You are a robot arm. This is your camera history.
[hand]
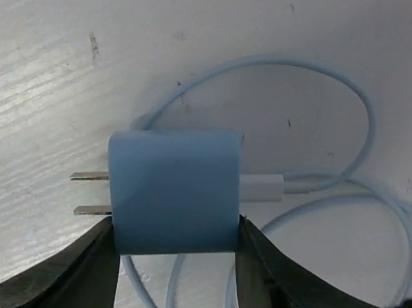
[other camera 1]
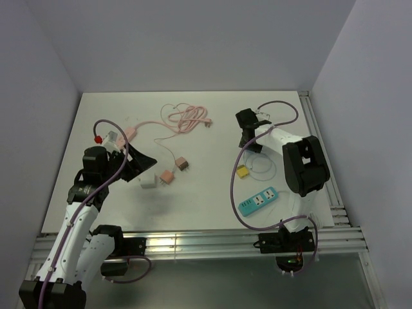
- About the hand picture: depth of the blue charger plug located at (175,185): 128mm
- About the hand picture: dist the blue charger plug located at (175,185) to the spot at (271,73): 60mm
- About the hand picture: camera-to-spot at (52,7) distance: 144mm
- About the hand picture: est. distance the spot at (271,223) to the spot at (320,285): 87mm
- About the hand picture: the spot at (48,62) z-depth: 148mm
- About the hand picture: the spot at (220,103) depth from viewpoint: 157mm
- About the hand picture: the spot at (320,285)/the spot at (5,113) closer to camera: The spot at (320,285)
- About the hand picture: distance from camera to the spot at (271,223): 172mm
